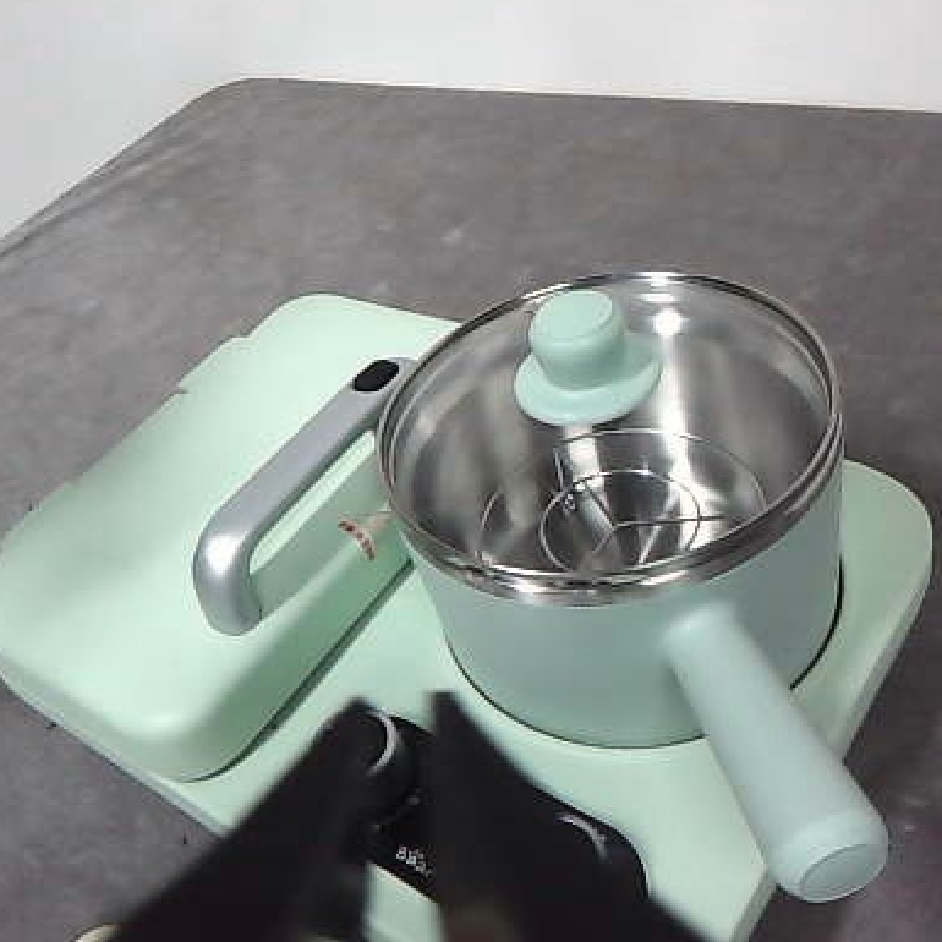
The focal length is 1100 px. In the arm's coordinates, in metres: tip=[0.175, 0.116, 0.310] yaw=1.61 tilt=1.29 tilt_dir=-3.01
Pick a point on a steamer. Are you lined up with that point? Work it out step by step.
Steamer: at (610, 583)
Going straight down, the gripper lands: below the image
Gap right in the image ≈ 0.022 m
Gap up in the image ≈ 0.160 m
Image right, in the arm's axes = (cos(yaw), sin(yaw)) = (cos(1.61), sin(1.61)) = (-0.039, 0.999)
Image up, in the arm's axes = (-sin(yaw), cos(yaw)) = (-0.999, -0.039)
Move = gap right * image right + gap up * image up = 0.022 * (-0.039, 0.999) + 0.160 * (-0.999, -0.039) = (-0.161, 0.016) m
Target = tip + move = (0.175, 0.116) + (-0.161, 0.016) = (0.014, 0.132) m
Length of the move = sqrt((-0.161)^2 + 0.016^2) = 0.162 m
Lined up (within 0.02 m)? 0.162 >= 0.02, so no
